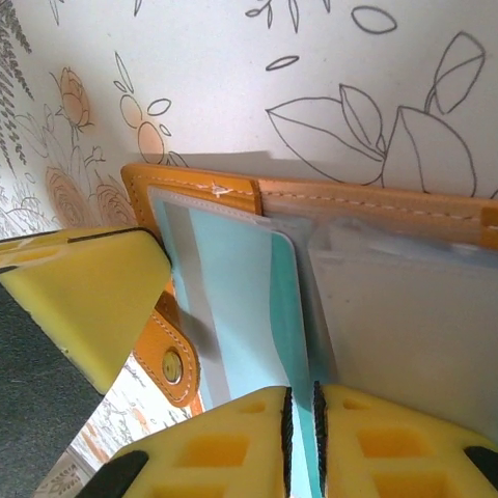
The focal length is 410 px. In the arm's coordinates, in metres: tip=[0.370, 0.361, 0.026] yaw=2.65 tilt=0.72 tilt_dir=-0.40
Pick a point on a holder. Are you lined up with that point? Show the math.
Holder: at (379, 197)
Where the gripper would land if lowered vertically: (303, 403)
Error right in the picture ≈ 0.010 m
Error up in the picture ≈ 0.051 m
Picture right, in the arm's axes = (cos(yaw), sin(yaw)) = (cos(2.65), sin(2.65)) = (-0.882, 0.472)
Picture up, in the arm's axes = (-sin(yaw), cos(yaw)) = (-0.472, -0.882)
Move = error right * picture right + error up * picture up = 0.010 * (-0.882, 0.472) + 0.051 * (-0.472, -0.882) = (-0.033, -0.040) m
Goal = tip + move = (0.370, 0.361) + (-0.033, -0.040) = (0.337, 0.321) m
Distance to move = sqrt((-0.033)^2 + (-0.040)^2) = 0.052 m
Lined up (within 0.02 m)? 0.052 >= 0.02, so no
